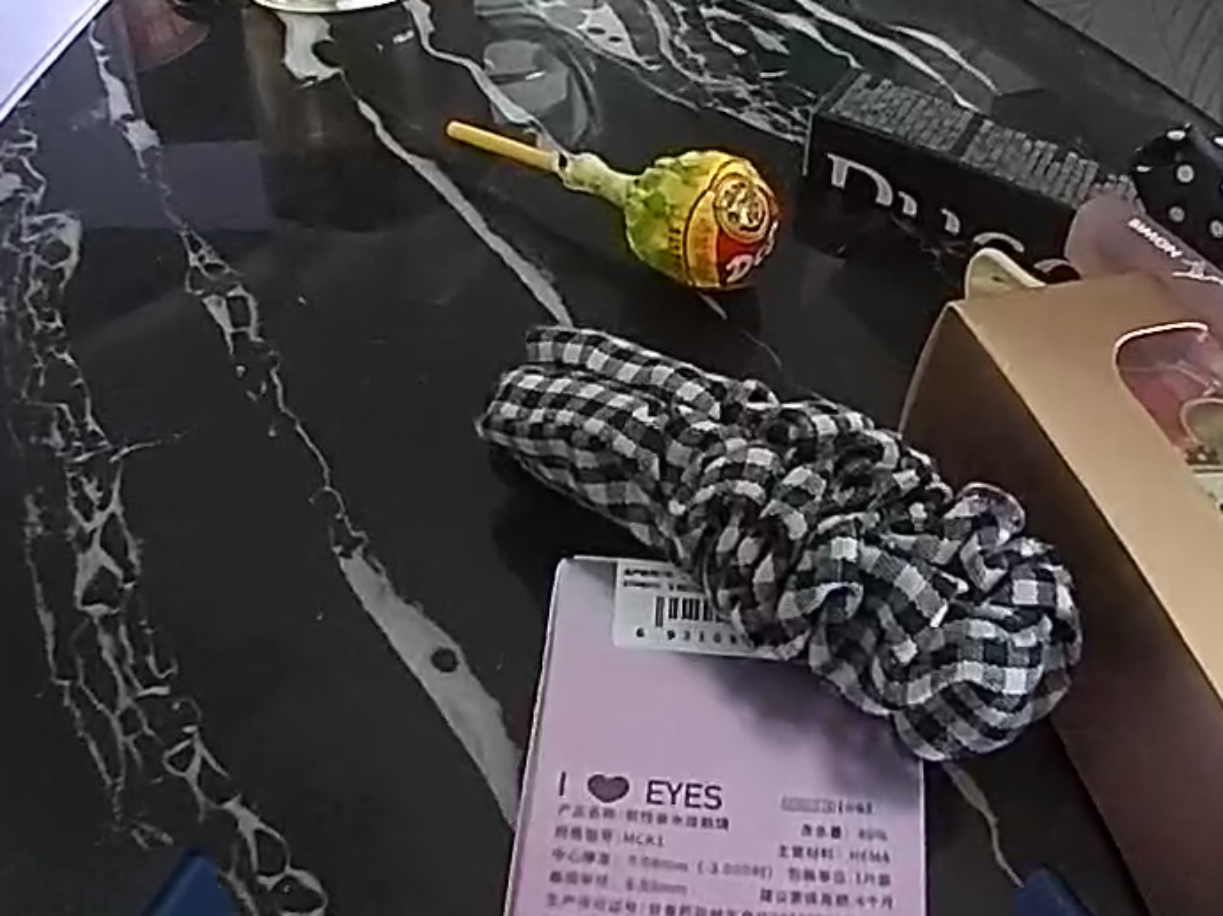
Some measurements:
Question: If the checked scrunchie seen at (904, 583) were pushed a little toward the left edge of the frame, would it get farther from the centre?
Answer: no

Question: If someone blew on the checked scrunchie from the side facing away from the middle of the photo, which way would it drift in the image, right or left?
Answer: left

